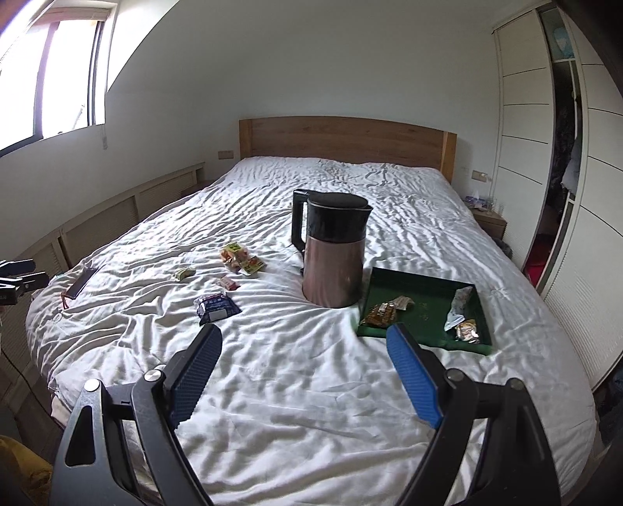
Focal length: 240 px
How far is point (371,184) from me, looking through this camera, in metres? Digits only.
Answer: 1.44
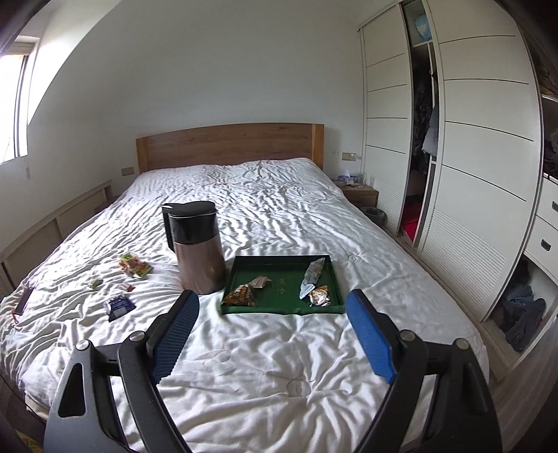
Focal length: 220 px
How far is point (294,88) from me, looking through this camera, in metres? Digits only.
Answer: 1.73
